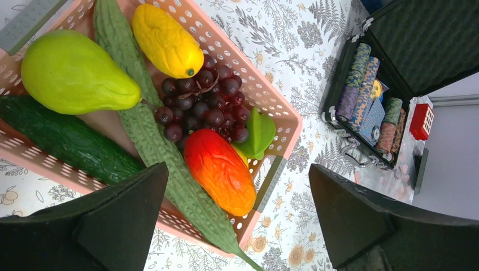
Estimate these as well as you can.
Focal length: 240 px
To fit around the yellow citrus, the fingers should spread 4.7 cm.
The red-orange mango is roughly 5.1 cm across.
In the depth comparison of the pink latticed basket and the pale green pear-shaped fruit, the closer one is the pale green pear-shaped fruit.
Between the long warty green gourd near (164, 152) and the dark green cucumber near (62, 138), the distance is 9.3 cm.
The object referred to as the red-orange mango is roughly 10.6 cm long.
